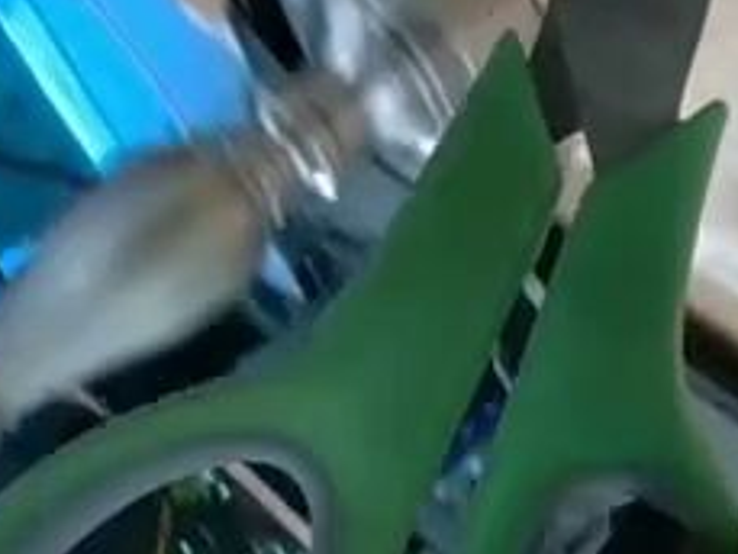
What distance separates pixel 700,323 from the camera? A rough figure will do.
Answer: 0.40m
Estimate how far from the lens the green-handled scissors at 465,397 is. A rough figure will do.
Answer: 0.10m
Tell me the distance between pixel 671,59 and pixel 320,410. A rough figure will do.
Answer: 0.05m
I need to know which is nearer the camera, pixel 642,442 or pixel 146,162.
Answer: pixel 642,442
How far off is pixel 565,513 from whoever took this picture? A rough figure will do.
Answer: 0.10m
If you measured straight from the green-handled scissors at 465,397 to pixel 646,43 with a ruler, what would you get? A rough figure will do.
Answer: 0.04m
